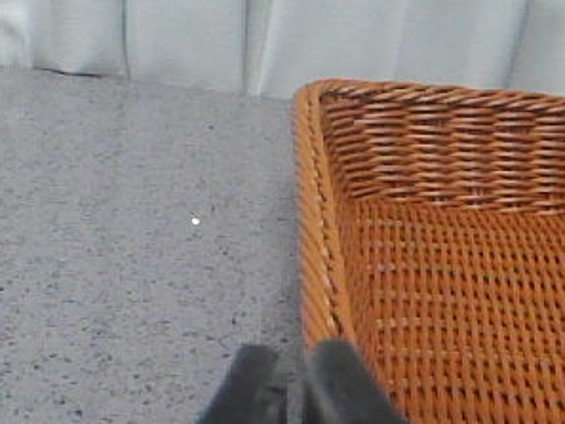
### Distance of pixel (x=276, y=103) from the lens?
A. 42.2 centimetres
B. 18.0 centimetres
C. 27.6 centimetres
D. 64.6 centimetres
D

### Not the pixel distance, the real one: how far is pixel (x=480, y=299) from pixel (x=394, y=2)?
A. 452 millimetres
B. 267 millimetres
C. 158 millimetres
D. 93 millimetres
B

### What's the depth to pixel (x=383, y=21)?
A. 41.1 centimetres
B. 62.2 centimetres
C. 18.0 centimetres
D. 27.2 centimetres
B

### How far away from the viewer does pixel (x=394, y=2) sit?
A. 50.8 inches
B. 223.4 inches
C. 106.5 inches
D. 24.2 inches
D

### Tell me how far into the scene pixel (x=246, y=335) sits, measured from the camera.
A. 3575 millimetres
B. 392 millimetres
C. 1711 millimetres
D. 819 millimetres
B

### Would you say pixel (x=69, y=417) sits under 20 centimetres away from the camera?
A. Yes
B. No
B

